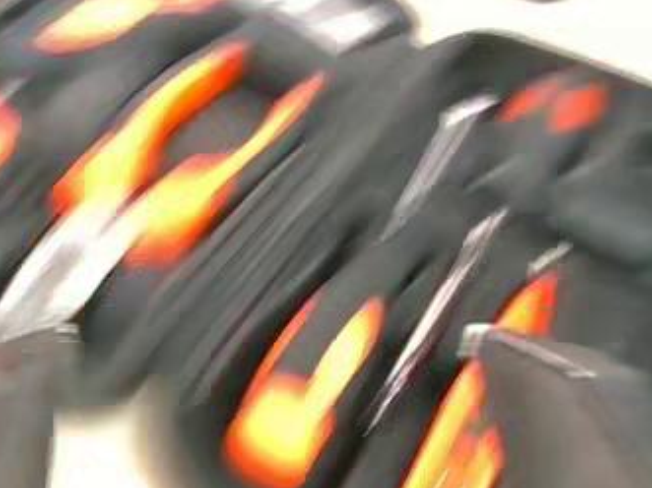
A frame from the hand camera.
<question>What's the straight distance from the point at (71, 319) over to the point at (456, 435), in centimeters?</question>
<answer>approximately 9.7 centimeters</answer>
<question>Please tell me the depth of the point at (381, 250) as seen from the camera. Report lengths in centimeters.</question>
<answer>approximately 23.1 centimeters</answer>
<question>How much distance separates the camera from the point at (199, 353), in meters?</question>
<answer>approximately 0.184 meters</answer>
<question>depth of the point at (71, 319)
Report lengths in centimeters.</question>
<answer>approximately 18.5 centimeters</answer>
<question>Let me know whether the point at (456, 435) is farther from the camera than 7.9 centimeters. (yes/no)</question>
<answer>yes</answer>
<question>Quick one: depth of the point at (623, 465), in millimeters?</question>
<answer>approximately 77 millimeters</answer>
